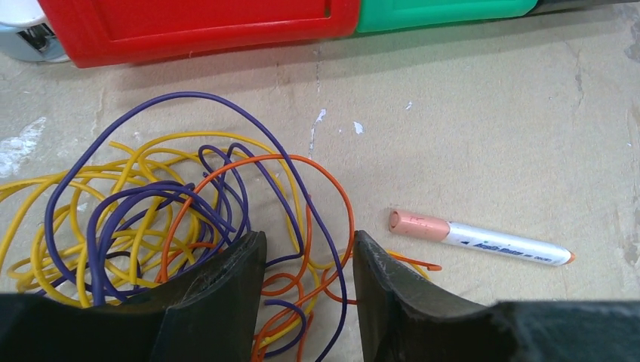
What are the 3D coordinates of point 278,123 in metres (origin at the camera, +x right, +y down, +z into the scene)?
(-0.024, -0.031, 0.167)

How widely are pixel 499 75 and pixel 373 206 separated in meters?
0.134

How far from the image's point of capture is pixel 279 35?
0.472 feet

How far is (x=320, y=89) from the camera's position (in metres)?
0.177

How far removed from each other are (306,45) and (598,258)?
0.236 m

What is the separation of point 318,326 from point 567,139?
214 millimetres

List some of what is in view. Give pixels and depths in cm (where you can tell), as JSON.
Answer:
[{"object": "pink cap", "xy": [420, 225], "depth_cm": 16.9}, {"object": "cables", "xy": [151, 218]}, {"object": "red bin", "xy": [204, 30], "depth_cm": 13.0}]

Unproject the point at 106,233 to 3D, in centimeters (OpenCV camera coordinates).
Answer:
(-7.1, 1.6, 10.5)

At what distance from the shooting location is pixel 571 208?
0.713 ft

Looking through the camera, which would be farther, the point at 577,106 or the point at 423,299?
the point at 577,106

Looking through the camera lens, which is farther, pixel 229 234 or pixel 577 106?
pixel 577 106

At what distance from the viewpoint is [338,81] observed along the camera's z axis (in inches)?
7.14

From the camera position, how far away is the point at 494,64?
0.719ft

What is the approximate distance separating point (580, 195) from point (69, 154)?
0.299 m

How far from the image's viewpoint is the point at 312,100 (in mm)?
175

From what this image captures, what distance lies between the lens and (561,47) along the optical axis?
0.794 ft

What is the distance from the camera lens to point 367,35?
0.630ft
